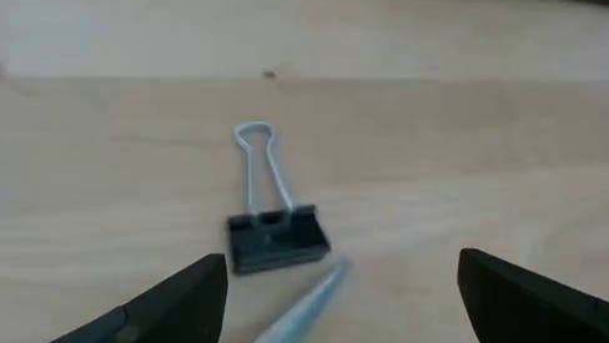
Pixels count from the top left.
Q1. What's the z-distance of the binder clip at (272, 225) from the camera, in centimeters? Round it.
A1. 15

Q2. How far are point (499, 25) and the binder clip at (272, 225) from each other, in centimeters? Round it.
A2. 17

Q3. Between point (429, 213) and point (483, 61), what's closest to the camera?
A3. point (429, 213)

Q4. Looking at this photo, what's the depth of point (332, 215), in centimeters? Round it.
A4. 16

